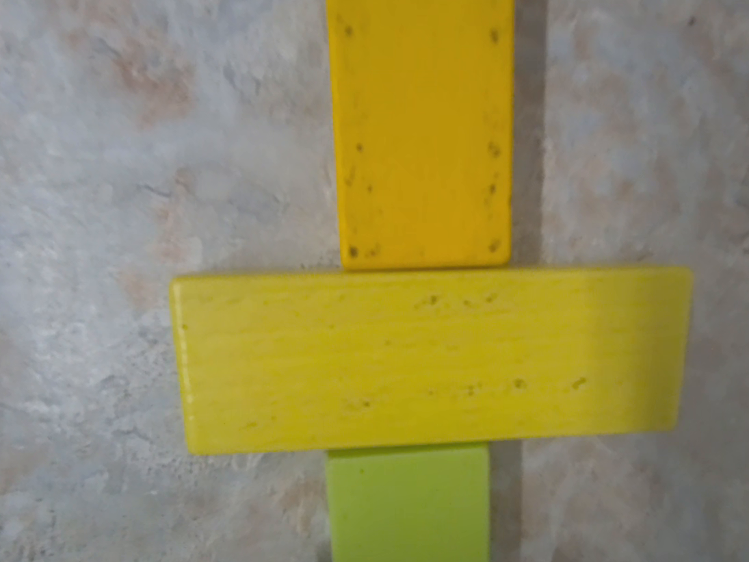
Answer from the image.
How long is it, the lemon-yellow block @ (408, 358) (cm)?
9.2
I'm wondering how far the lime green block @ (408, 497) is from the lemon-yellow block @ (408, 358). In cm, please.
2.3
i need the depth for the lemon-yellow block @ (408, 358)
In cm, please.
8.3
How far away from the viewer does the lime green block @ (408, 497) sit (cm)?
8.2
